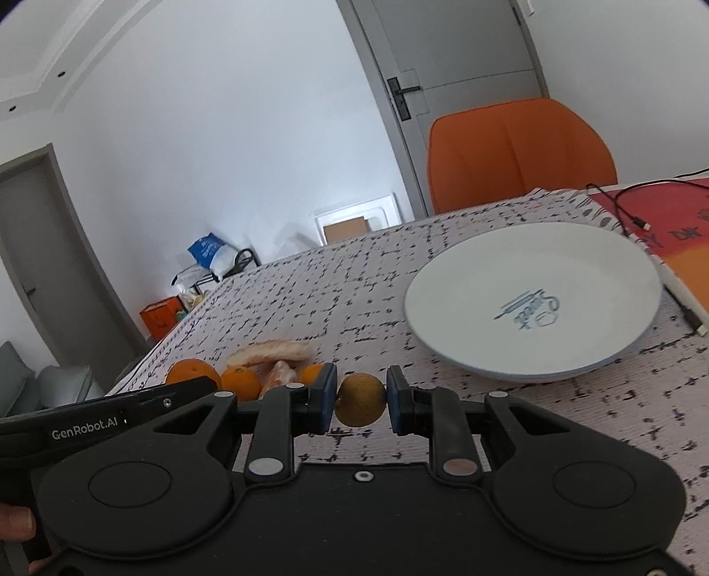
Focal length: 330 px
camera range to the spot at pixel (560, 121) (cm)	61.1
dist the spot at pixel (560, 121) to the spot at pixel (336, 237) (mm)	1351
